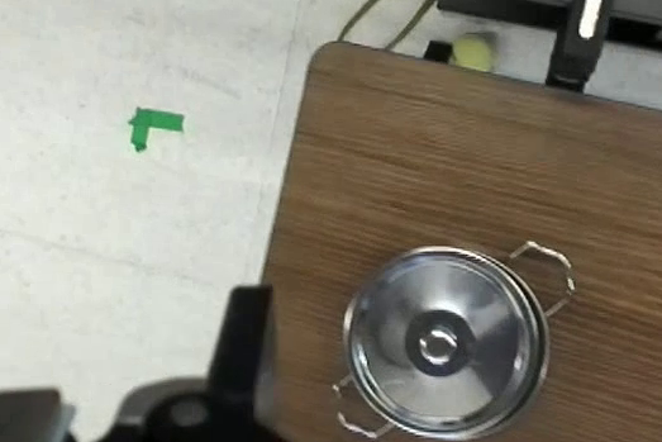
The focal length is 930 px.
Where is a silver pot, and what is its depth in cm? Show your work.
Position in the image: (444, 328)
Edges: (343, 336), (548, 342)
Size in the image = √((548 − 343)² + (342 − 336)²) = 205 px
Real size ≈ 11.0 cm
Depth = focal length × real size / size in the image = 930 × 11.0 / 205 = 49.9 cm
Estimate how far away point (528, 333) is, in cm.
48.8
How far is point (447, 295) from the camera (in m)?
0.492
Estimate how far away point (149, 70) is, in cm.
134.2
